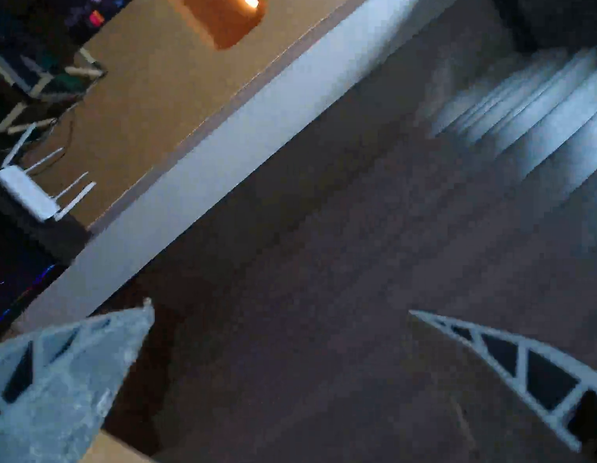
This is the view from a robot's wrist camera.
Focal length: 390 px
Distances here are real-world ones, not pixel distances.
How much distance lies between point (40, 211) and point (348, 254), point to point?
About 1.28 meters
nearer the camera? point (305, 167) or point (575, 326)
Point (575, 326)
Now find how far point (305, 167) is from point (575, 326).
About 1.71 meters
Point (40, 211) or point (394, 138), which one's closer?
Point (40, 211)
